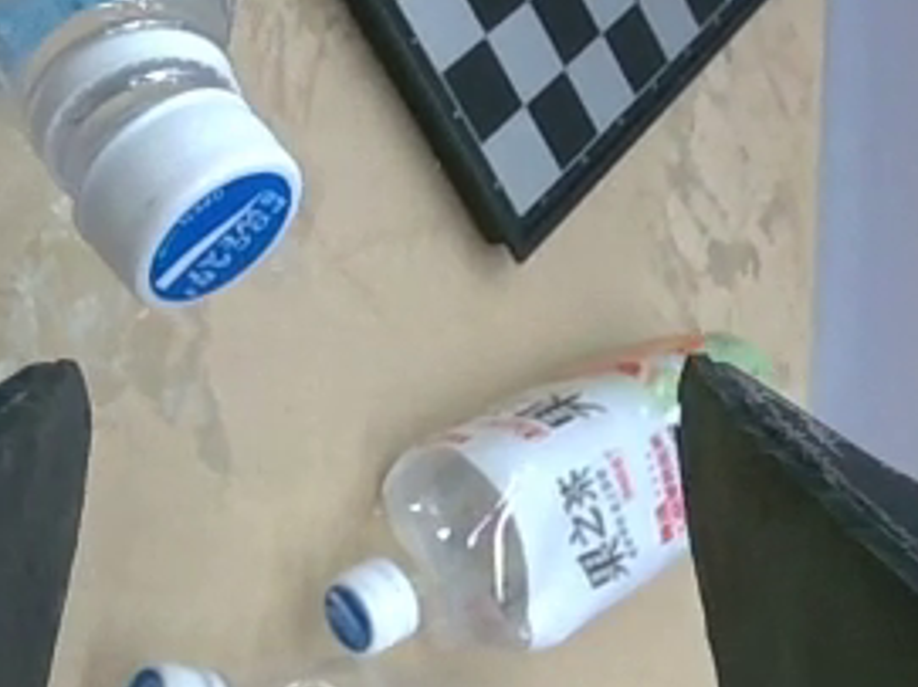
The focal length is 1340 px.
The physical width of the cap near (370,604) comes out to 0.030 m.
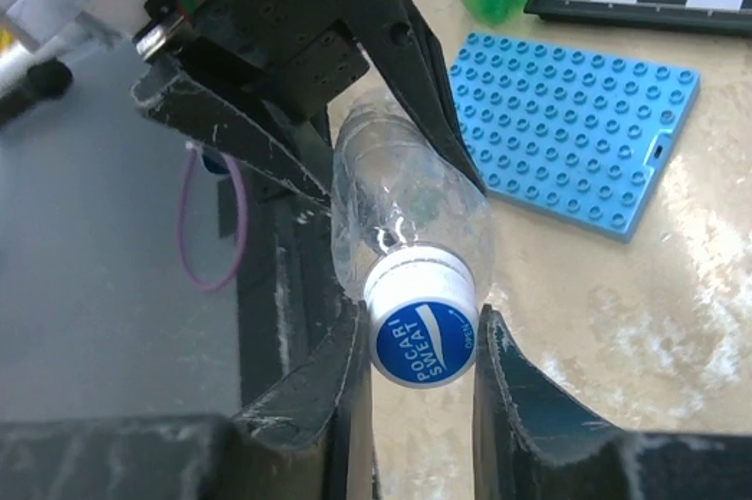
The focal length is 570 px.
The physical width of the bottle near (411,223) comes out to 0.052 m.
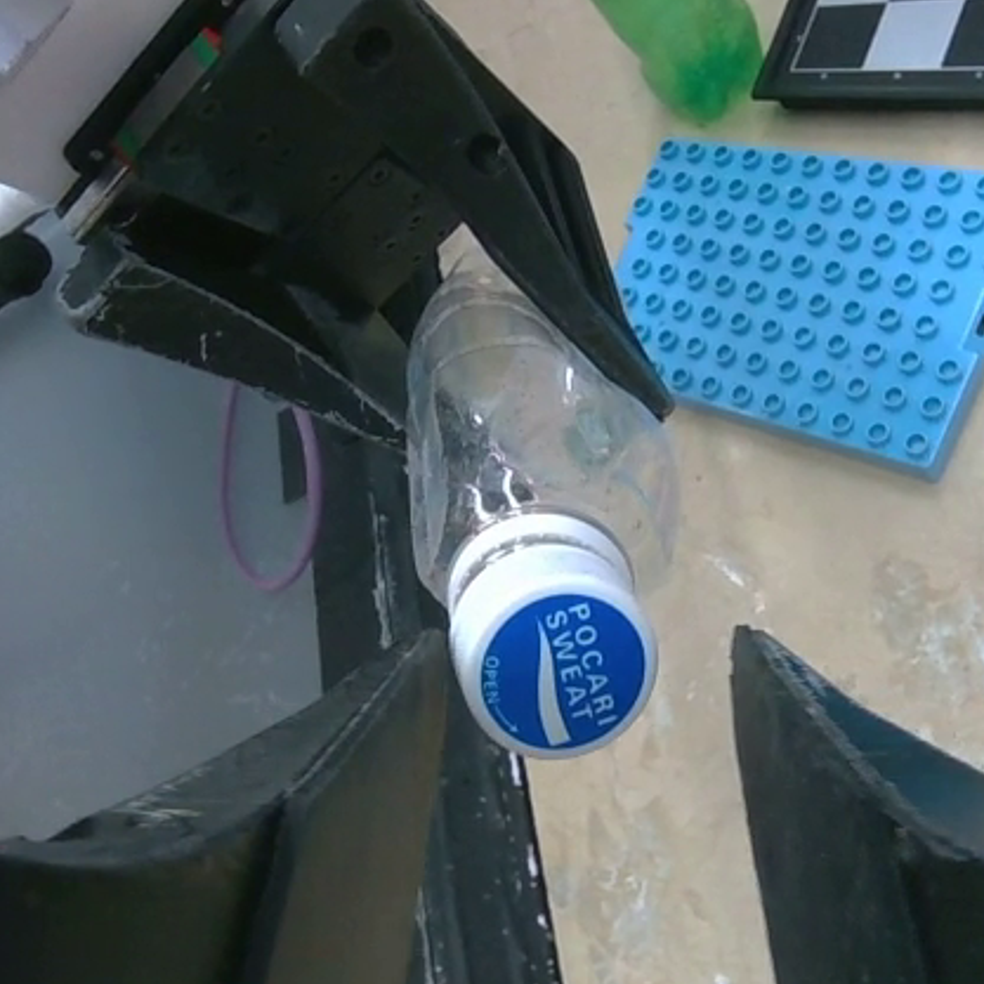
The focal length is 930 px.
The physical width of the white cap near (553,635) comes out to 0.027 m.
